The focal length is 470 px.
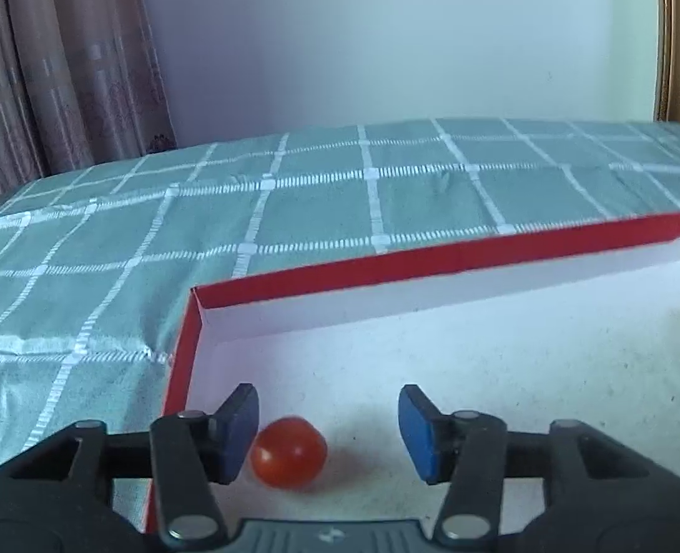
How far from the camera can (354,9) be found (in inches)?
37.06

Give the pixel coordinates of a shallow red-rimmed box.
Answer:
(406, 254)

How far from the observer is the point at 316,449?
0.522ft

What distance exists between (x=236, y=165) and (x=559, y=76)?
0.824m

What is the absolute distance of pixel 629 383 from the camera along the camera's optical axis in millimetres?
185

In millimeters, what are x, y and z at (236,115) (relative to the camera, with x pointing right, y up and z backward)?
(-272, 425, -1157)

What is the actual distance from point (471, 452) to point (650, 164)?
0.466m

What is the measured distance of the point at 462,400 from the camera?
0.631ft

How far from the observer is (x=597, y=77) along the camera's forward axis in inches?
34.59

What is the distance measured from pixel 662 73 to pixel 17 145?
4.227 ft

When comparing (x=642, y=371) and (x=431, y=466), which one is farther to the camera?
(x=642, y=371)

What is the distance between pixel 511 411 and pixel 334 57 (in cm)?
101.9

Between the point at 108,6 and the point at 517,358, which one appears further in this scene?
the point at 108,6

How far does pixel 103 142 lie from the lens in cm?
103.4

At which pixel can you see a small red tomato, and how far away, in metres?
(289,451), 0.156 metres

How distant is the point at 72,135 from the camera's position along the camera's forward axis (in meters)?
0.840

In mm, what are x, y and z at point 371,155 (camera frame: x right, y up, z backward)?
(31, 121, -455)

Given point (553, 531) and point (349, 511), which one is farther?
point (349, 511)

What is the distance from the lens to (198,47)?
1.068 meters
